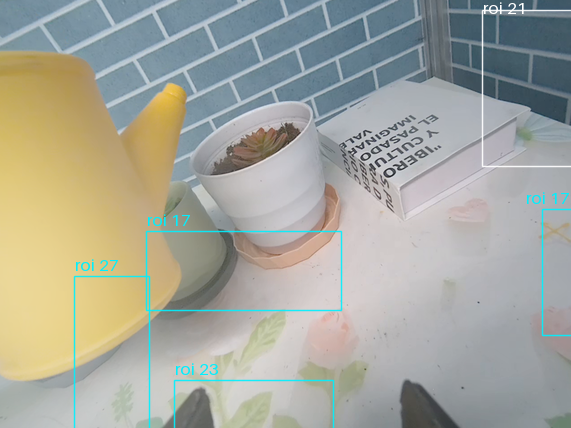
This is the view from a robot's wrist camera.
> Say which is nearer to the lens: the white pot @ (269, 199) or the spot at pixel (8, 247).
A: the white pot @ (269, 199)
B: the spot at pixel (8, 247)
B
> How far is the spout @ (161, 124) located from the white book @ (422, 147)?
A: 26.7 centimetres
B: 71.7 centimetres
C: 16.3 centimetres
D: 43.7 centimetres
A
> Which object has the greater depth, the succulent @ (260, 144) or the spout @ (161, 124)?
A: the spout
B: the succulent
B
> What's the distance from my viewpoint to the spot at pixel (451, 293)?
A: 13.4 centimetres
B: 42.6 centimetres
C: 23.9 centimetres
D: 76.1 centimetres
C
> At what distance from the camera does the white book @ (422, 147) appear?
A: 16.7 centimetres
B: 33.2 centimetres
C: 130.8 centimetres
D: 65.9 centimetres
B
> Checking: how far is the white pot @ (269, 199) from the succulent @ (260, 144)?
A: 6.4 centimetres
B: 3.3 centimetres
A
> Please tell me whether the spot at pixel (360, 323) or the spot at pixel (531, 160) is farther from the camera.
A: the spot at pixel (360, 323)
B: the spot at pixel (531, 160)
B
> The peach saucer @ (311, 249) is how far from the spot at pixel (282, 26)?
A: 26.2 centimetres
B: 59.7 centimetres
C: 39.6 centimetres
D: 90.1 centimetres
C
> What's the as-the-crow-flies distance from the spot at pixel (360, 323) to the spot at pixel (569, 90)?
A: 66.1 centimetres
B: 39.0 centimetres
B
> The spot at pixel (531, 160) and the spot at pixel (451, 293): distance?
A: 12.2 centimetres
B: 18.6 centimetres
B
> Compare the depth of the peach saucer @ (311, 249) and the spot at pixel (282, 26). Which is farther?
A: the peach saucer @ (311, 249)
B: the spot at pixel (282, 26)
B
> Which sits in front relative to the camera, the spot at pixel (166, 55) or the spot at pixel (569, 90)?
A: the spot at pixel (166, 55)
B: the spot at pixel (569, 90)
B
